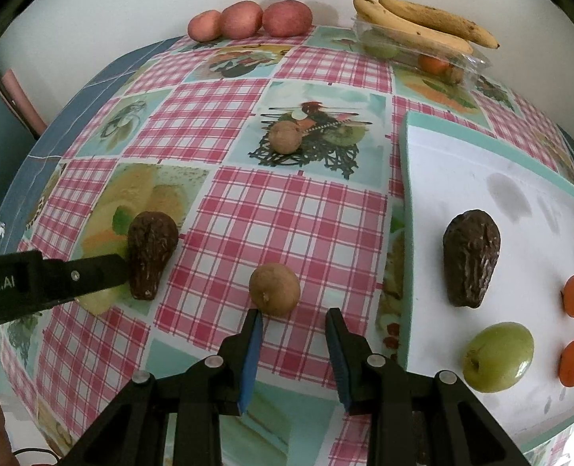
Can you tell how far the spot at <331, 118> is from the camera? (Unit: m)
around 0.191 m
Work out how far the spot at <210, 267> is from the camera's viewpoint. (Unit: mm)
around 143 mm
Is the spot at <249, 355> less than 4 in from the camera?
yes
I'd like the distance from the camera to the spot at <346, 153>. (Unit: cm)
around 17.3 cm
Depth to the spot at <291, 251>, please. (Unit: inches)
around 5.6 in
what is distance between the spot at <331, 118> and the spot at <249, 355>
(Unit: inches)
around 7.4 in
